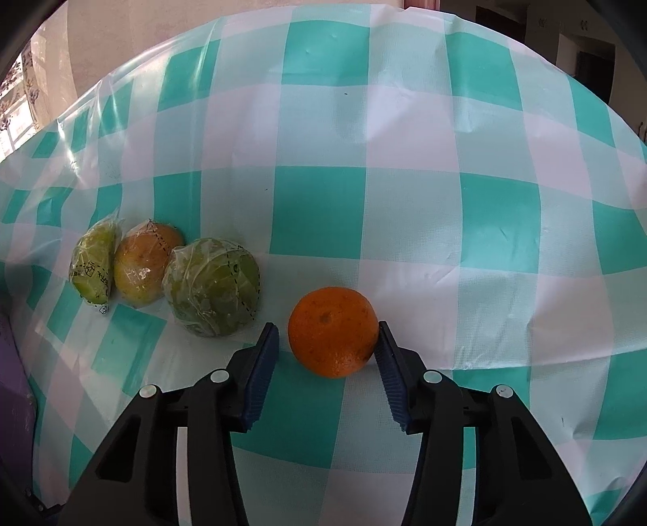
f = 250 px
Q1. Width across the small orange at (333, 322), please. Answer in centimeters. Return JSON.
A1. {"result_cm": 3.9}

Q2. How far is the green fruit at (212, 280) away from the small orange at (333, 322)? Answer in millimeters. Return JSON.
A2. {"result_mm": 64}

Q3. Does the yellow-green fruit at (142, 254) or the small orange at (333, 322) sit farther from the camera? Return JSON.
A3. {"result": "yellow-green fruit"}

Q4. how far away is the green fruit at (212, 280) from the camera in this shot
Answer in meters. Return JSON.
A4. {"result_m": 0.117}

